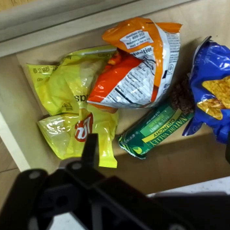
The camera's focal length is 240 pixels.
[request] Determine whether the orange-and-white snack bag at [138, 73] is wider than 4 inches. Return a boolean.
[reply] false
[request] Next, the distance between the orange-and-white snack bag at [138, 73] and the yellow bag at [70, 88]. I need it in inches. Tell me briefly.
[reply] Around 3.3 inches.
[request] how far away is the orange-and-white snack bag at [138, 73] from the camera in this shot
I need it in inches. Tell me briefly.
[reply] I'd say 9.1 inches.
